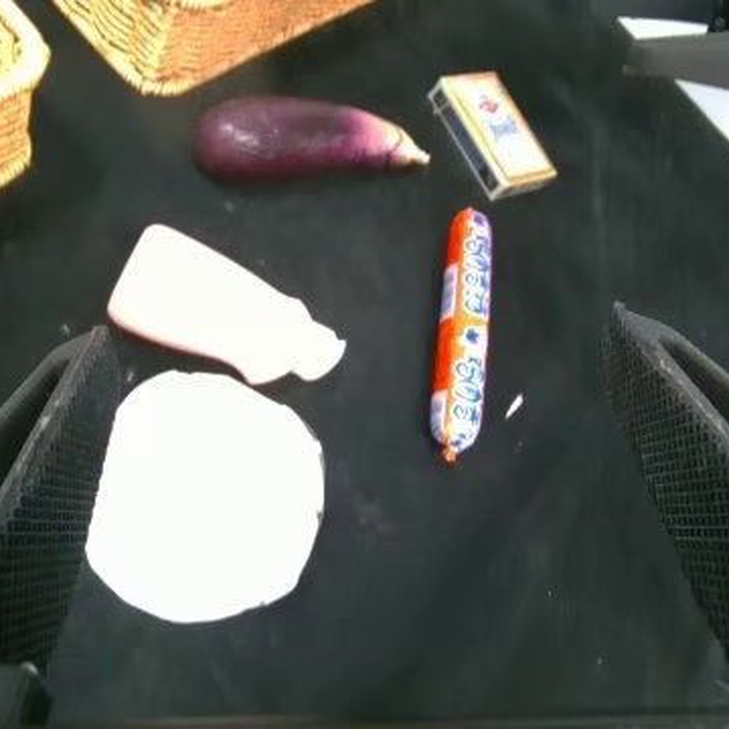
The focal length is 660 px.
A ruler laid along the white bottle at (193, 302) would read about 0.11m.
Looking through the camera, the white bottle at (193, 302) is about 0.30m away.
